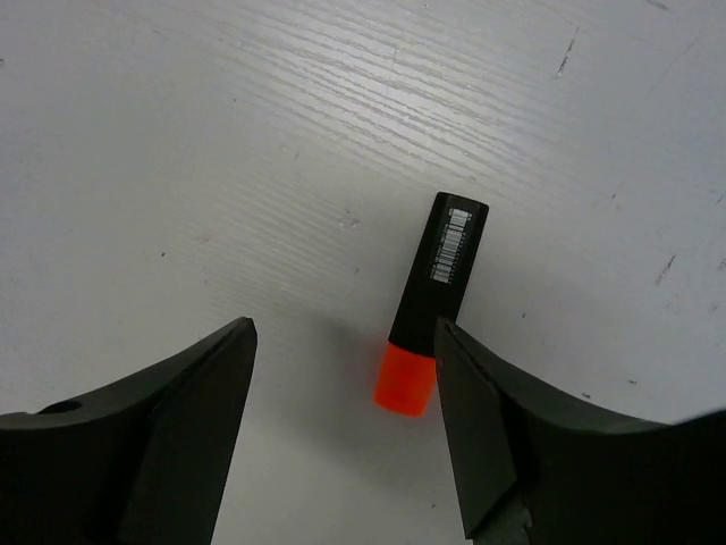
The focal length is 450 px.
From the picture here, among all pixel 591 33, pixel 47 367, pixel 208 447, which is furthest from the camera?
pixel 47 367

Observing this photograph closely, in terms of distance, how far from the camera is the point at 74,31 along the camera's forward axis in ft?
0.67

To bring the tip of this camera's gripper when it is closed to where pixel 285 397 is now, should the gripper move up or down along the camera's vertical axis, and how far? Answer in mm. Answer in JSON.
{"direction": "down", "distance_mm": 46}

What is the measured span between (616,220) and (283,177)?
15.3cm

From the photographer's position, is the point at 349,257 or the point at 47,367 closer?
the point at 349,257

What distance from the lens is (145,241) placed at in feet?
0.73

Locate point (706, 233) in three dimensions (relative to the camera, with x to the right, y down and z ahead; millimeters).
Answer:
(151, -20, 193)

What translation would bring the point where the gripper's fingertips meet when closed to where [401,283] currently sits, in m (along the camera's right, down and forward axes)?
(0.024, -0.015, 0.063)

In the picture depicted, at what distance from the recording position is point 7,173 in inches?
8.79

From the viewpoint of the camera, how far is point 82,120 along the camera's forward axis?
213mm

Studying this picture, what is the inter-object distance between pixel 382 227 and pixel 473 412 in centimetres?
12.1

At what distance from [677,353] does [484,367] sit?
16.0 cm

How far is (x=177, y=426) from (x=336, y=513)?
18.7cm

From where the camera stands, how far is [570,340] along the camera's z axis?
21.0 centimetres

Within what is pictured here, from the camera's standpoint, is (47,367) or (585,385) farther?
(47,367)

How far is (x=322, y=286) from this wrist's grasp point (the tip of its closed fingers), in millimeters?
71

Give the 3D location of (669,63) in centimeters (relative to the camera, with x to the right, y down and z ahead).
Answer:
(12.6, -8.9, 18.1)

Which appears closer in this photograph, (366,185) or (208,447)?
(208,447)

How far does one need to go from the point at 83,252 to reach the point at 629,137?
0.873ft

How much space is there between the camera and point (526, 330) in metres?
0.21

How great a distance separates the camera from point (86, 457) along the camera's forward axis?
59mm

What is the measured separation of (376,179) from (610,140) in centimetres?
10.3

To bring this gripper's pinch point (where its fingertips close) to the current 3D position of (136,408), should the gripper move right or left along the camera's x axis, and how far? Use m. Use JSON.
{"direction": "left", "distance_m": 0.033}

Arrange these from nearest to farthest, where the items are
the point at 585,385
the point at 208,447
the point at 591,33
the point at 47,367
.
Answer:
1. the point at 208,447
2. the point at 591,33
3. the point at 585,385
4. the point at 47,367

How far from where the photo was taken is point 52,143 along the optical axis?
0.22m

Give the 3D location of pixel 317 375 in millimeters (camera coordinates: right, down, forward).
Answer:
(-24, 49, 228)

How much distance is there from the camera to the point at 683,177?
7.47 inches
